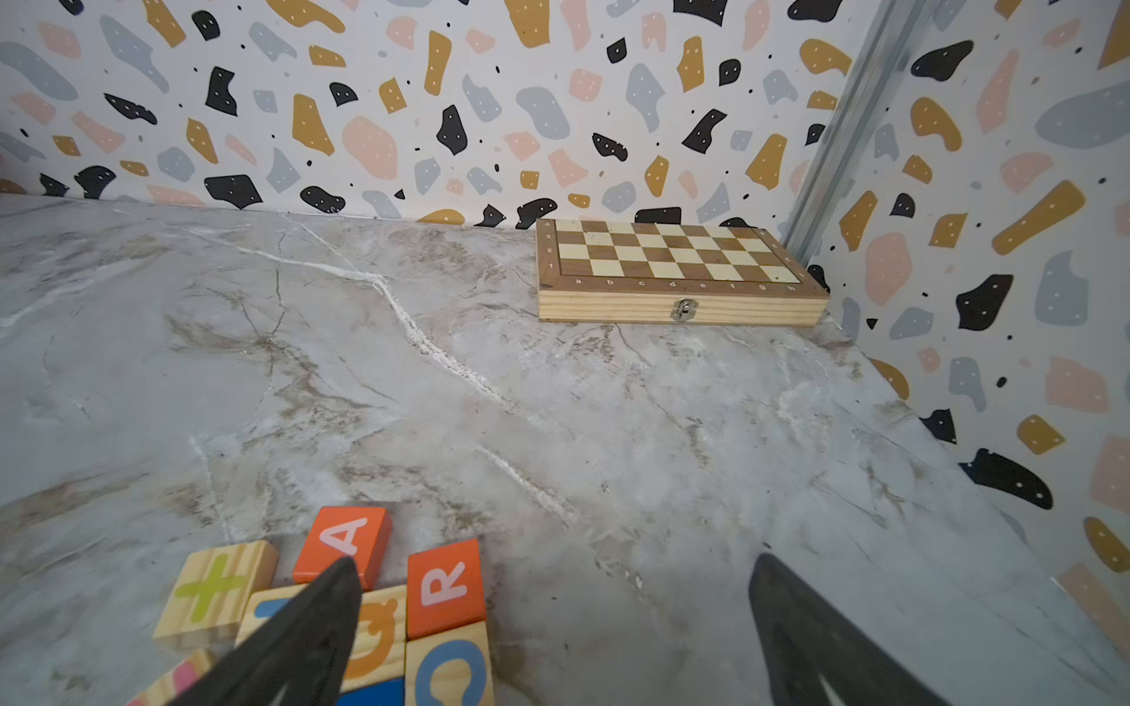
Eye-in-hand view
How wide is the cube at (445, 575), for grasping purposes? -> Around 3.0 centimeters.
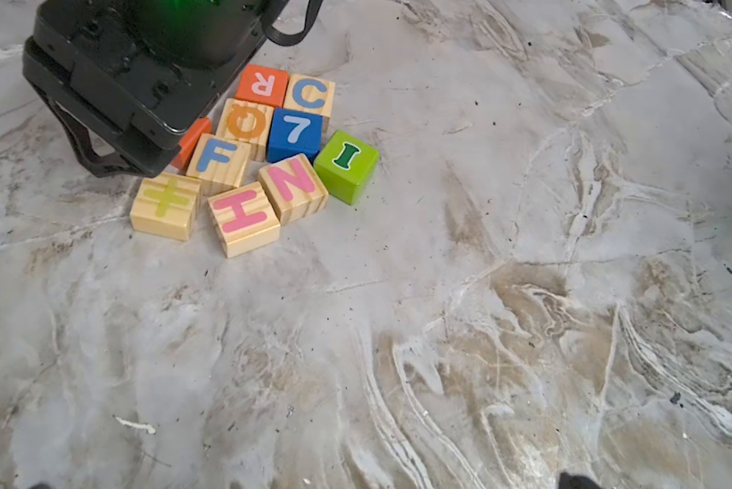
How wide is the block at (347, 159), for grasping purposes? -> Around 3.1 centimeters.
